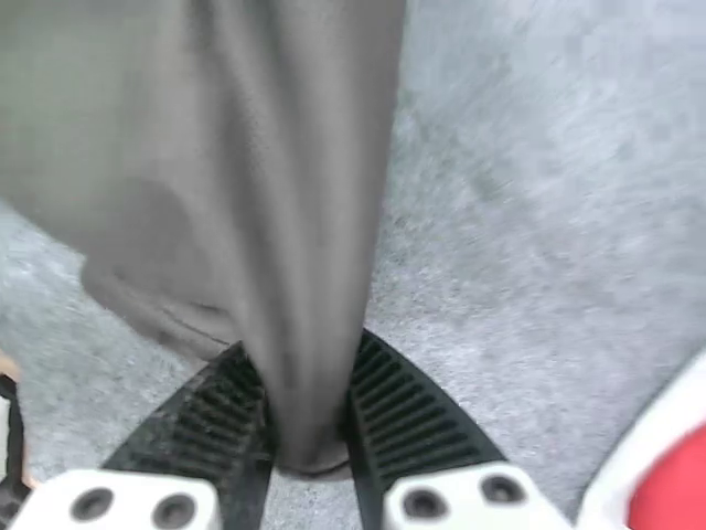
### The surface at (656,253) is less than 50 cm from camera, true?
Yes

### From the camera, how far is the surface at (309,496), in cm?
Approx. 25.9 cm

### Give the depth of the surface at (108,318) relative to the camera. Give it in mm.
Approx. 226 mm

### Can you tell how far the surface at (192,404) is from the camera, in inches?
Approx. 3.8 in

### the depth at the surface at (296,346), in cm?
Approx. 11.9 cm

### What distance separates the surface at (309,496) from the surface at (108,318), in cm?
Approx. 13.3 cm

